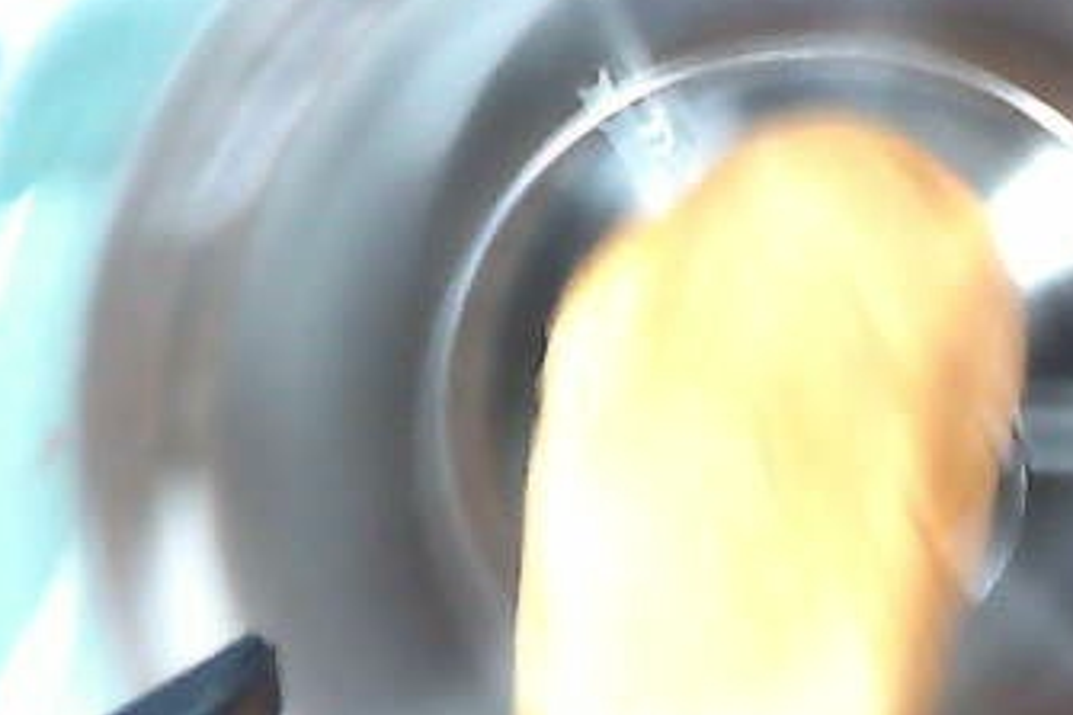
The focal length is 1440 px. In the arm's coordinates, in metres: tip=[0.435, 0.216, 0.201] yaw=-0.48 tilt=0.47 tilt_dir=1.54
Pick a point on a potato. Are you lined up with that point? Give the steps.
Potato: pixel (767, 498)
Where the gripper would land: (793, 625)
Gap right in the image ≈ -0.002 m
Gap up in the image ≈ 0.013 m
Image right, in the arm's axes = (cos(yaw), sin(yaw)) = (cos(-0.48), sin(-0.48)) = (0.887, -0.462)
Image up, in the arm's axes = (-sin(yaw), cos(yaw)) = (0.462, 0.887)
Move = gap right · image right + gap up · image up = -0.002 · (0.887, -0.462) + 0.013 · (0.462, 0.887) = (0.004, 0.012) m
Target = tip + move = (0.435, 0.216) + (0.004, 0.012) = (0.439, 0.228) m
Distance to move = √(0.004² + 0.012²) = 0.013 m
Lined up (within 0.02 m)? 0.013 < 0.02, so yes
